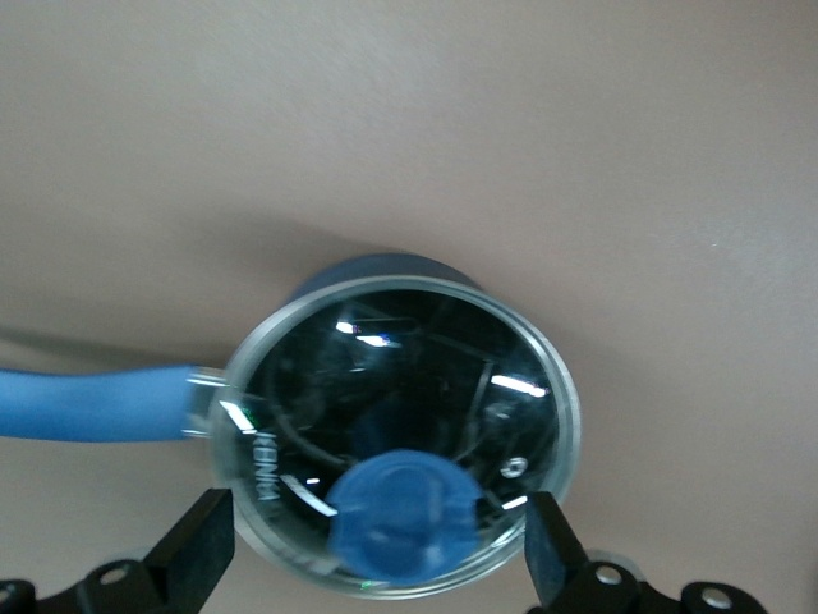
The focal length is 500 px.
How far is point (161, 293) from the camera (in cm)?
29.7
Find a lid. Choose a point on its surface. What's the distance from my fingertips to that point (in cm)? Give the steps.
Where the fingertips would meet: at (381, 500), depth ≈ 16.4 cm
Lid: at (385, 393), depth ≈ 23.0 cm
Ahead = object depth - fingertip depth = 23.0 - 16.4 = 6.6 cm
Right of the fingertips ≈ -0.2 cm
Down from the fingertips ≈ -2.5 cm
Straight-line distance = √(ahead² + right² + down²) = √(6.6² + (-0.2)² + (-2.5)²) = 7.1 cm
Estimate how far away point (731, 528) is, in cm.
39.1
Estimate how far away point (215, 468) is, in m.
0.24
